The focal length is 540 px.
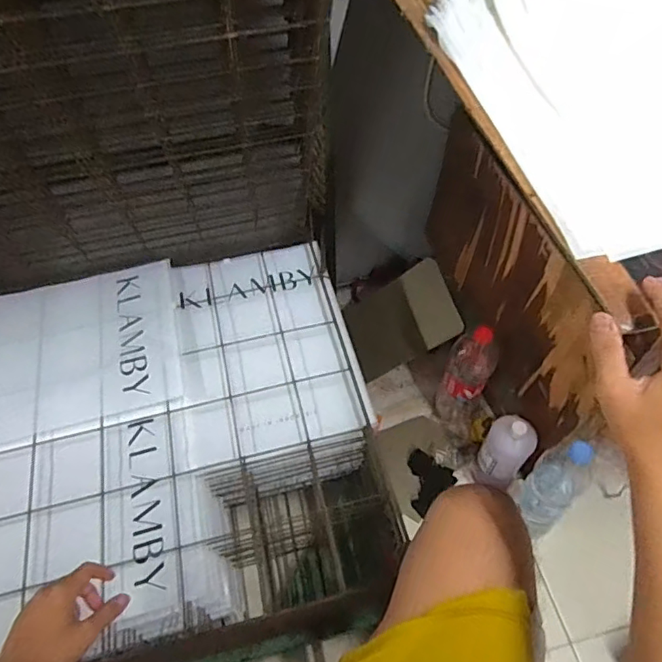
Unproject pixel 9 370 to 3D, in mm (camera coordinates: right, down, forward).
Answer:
(-517, 64, 870)

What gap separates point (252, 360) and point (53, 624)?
46.8cm

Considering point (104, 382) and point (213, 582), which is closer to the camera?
point (213, 582)

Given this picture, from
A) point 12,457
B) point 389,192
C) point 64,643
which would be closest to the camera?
point 64,643

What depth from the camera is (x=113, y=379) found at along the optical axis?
2.841 ft

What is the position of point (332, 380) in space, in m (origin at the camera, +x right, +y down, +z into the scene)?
(0.002, 0.079, 0.870)

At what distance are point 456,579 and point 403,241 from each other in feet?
3.050

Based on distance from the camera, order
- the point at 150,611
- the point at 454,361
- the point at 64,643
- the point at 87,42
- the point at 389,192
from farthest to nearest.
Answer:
the point at 389,192
the point at 454,361
the point at 150,611
the point at 87,42
the point at 64,643

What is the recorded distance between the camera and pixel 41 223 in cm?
87.9

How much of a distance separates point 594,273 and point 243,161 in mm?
578

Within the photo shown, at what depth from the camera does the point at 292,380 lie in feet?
2.867

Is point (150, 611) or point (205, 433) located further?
point (205, 433)

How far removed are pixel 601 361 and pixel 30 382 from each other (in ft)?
2.691

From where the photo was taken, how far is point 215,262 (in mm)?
1014

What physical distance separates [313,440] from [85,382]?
1.235 feet

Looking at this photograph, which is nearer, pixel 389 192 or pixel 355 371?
pixel 355 371

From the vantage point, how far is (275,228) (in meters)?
0.985

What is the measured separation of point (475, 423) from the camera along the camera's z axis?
1164 mm

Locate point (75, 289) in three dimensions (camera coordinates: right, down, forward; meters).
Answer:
(-0.464, -0.076, 0.982)

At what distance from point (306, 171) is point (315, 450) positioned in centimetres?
44.9

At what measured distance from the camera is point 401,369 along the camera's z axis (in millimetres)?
1220

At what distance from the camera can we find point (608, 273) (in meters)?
0.444

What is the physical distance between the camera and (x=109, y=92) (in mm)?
690
